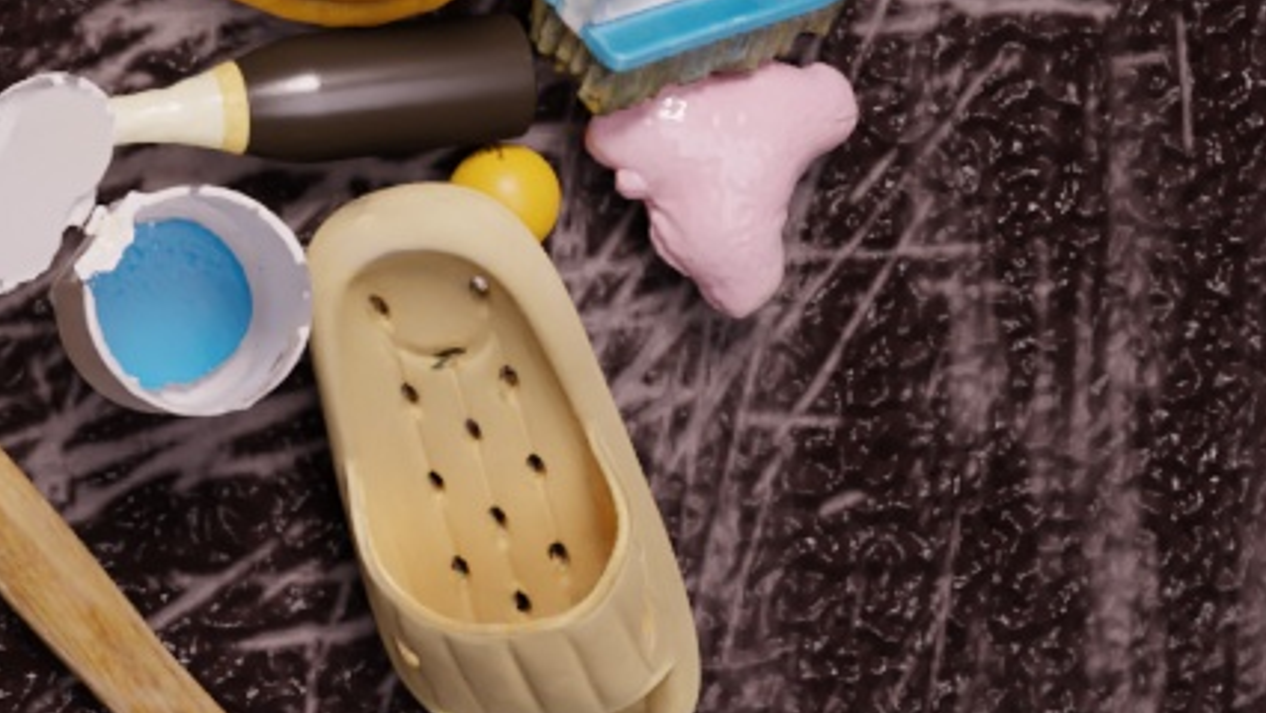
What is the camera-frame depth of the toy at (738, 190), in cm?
98.8
